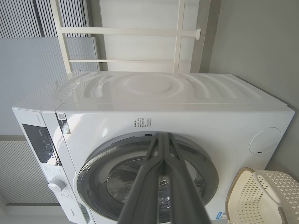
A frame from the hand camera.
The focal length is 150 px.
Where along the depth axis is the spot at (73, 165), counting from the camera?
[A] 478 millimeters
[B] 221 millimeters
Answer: [A]
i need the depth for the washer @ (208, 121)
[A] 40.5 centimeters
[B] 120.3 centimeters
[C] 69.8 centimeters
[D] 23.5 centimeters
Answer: [A]
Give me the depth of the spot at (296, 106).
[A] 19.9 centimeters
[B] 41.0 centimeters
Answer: [B]
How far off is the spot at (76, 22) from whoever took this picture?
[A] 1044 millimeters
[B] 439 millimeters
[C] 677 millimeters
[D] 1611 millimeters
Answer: [A]
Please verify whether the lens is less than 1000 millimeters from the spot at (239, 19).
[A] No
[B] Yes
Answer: [B]
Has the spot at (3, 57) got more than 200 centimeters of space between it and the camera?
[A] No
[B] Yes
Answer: [A]
